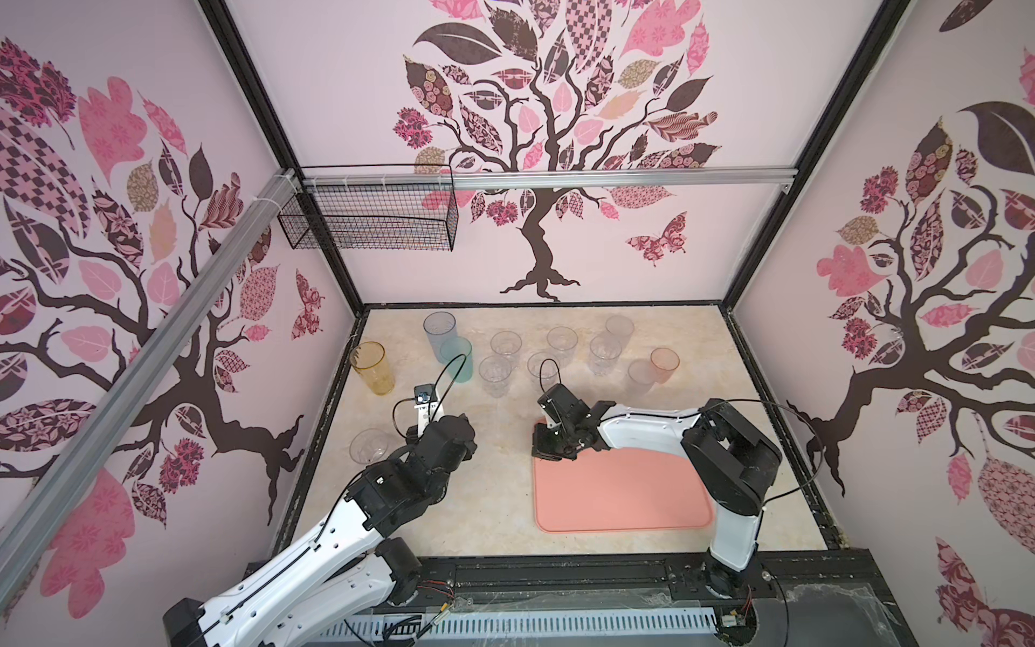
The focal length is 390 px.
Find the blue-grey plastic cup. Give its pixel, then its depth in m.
(440, 327), 1.043 m
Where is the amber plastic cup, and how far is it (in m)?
(372, 364), 0.921 m
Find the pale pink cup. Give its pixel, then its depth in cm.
(641, 372), 98.8 cm
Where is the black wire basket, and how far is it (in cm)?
(423, 217), 81.6 cm
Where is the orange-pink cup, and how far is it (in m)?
(665, 361), 1.006 m
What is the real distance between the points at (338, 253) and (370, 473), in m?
0.78
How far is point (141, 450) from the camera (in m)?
0.57
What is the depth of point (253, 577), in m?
0.43
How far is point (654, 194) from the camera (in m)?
1.01
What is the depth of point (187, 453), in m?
0.65
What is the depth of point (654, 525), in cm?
84.3
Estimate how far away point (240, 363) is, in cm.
76.8
